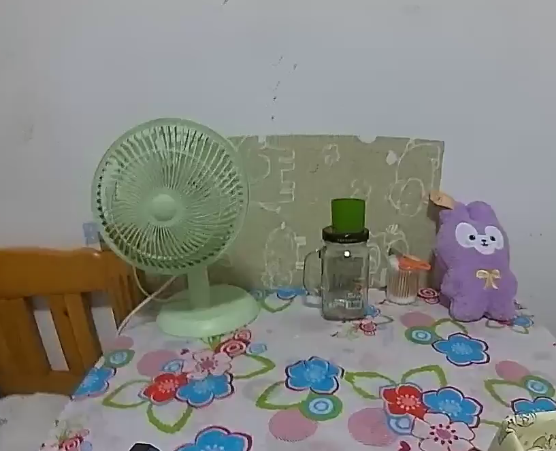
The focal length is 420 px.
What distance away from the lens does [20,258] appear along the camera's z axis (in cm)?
77.6

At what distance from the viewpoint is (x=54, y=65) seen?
2.349ft

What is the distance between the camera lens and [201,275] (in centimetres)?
67.6

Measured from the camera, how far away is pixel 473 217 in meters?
0.694

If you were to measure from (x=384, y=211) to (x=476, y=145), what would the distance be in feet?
0.713

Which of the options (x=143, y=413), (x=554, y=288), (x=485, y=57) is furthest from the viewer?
(x=554, y=288)

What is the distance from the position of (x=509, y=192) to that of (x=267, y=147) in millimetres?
460

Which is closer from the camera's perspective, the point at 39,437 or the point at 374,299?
the point at 39,437

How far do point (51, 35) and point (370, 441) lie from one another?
0.897 meters

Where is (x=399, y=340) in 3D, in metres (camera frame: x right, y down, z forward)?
(0.177, 0.166, 0.579)

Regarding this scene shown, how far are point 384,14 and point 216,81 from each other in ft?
1.031

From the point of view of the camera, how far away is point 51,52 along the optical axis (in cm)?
70.9

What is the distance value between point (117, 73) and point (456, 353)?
752 millimetres

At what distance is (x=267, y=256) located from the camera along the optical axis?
0.788 meters

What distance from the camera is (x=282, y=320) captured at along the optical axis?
664 millimetres

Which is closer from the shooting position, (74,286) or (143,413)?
(143,413)

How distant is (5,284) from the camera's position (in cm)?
79.2

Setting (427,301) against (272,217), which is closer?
(427,301)

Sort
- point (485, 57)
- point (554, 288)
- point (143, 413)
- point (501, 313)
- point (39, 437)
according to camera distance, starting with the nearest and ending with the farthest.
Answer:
point (143, 413) < point (39, 437) < point (501, 313) < point (485, 57) < point (554, 288)

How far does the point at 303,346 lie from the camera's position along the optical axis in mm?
577

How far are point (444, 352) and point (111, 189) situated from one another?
514mm

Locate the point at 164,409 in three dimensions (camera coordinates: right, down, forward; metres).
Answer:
(-0.141, 0.209, 0.452)

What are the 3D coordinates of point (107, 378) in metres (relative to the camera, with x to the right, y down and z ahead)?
(-0.242, 0.196, 0.520)
